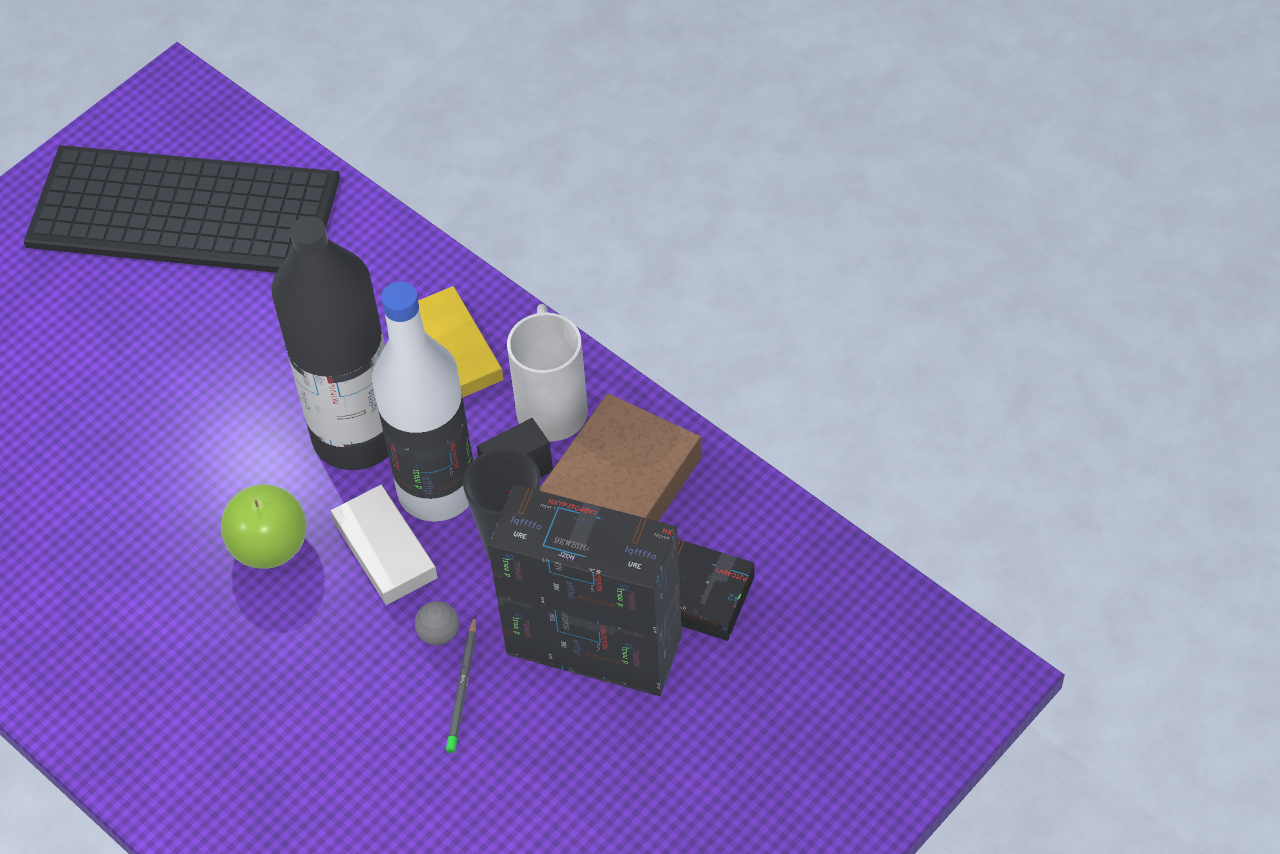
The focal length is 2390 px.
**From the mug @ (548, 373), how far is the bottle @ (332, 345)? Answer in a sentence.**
The distance from the mug @ (548, 373) to the bottle @ (332, 345) is 0.7 feet.

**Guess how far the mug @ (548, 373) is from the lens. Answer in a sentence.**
From the viewpoint of this photo, the mug @ (548, 373) is 7.2 feet away.

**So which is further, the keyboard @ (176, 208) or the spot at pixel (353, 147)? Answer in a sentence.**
Comparing how far the keyboard @ (176, 208) and the spot at pixel (353, 147) are from the camera, the farther is the spot at pixel (353, 147).

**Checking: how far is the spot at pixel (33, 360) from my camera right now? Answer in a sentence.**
The spot at pixel (33, 360) appears at a camera distance of 7.8 feet.

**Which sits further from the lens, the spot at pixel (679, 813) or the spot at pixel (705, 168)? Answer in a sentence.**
Between the spot at pixel (679, 813) and the spot at pixel (705, 168), the one that lies farther from the camera is the spot at pixel (705, 168).

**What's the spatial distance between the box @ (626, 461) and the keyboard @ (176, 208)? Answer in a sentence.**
Measured in 3D, the distance from the box @ (626, 461) to the keyboard @ (176, 208) is 1.9 feet.

